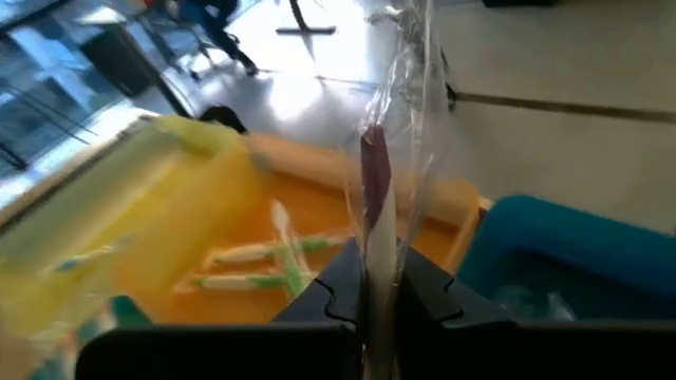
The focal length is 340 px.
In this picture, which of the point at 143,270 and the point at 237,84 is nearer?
the point at 143,270

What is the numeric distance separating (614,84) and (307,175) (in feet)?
5.826

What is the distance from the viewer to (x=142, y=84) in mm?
3024

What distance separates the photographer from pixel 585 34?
1.847 m

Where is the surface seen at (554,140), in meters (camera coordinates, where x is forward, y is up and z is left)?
(1.415, 0.203, -0.870)

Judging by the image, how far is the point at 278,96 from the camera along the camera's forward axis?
2.429 meters

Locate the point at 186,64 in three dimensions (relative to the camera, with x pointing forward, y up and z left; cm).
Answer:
(321.1, 117.8, 149.5)

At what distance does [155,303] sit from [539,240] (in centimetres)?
32.0

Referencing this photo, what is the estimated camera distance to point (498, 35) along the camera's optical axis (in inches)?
82.71

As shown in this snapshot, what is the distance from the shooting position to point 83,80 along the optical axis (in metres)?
2.874

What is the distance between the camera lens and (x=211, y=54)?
326.6 centimetres

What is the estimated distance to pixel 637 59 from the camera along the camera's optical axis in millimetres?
1596

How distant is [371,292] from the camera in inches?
3.16

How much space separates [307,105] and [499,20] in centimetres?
137.1

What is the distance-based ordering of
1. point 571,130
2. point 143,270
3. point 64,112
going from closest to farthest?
1. point 143,270
2. point 571,130
3. point 64,112

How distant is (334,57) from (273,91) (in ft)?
1.721

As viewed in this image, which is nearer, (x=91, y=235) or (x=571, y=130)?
(x=91, y=235)
